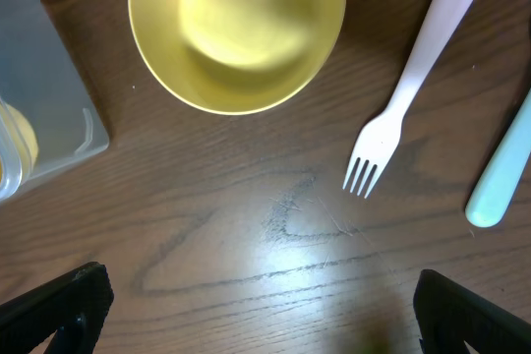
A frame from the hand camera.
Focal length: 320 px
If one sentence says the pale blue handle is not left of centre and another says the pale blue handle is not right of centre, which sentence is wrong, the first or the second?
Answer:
the second
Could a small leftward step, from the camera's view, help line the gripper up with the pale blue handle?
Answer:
no
